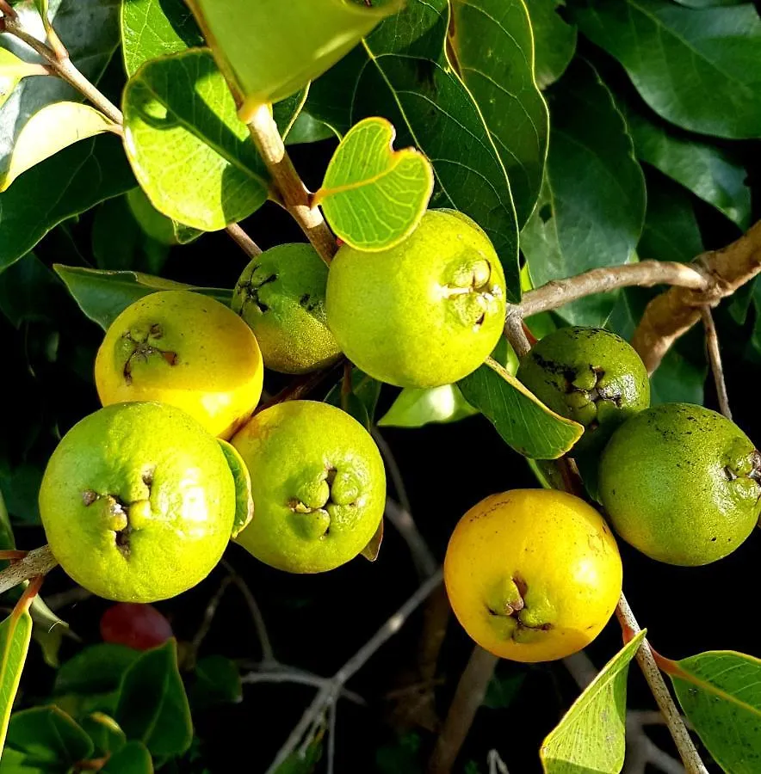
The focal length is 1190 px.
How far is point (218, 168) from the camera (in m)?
0.198
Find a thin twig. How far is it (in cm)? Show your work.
Pixel: (291, 182)
Opposite edges: (255, 112), (329, 263)
Size in pixels = sqrt((329 - 255)^2 + (263 - 112)^2) = 168 px
Physical size: about 2.9 cm
Distance = focal length * physical size / size in pixels = 1190 * 2.9 / 168 = 20.5 cm
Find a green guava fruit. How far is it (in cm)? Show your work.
Pixel: (138, 502)
Opposite edges: (127, 600), (148, 402)
Size in pixels = sqrt((148 - 127)^2 + (600 - 402)^2) = 199 px
Physical size: about 3.2 cm
Distance = focal length * physical size / size in pixels = 1190 * 3.2 / 199 = 19.1 cm
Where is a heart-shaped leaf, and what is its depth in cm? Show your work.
Pixel: (191, 142)
Opposite edges: (155, 59), (227, 224)
Size in pixels = sqrt((227 - 155)^2 + (224 - 59)^2) = 180 px
Physical size: about 2.9 cm
Distance = focal length * physical size / size in pixels = 1190 * 2.9 / 180 = 19.2 cm
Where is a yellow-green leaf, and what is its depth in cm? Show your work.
Pixel: (374, 187)
Opposite edges: (369, 250), (380, 118)
Size in pixels = sqrt((380 - 369)^2 + (250 - 118)^2) = 132 px
Physical size: about 2.1 cm
Distance = focal length * physical size / size in pixels = 1190 * 2.1 / 132 = 18.9 cm
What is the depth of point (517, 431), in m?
0.235
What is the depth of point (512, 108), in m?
0.268
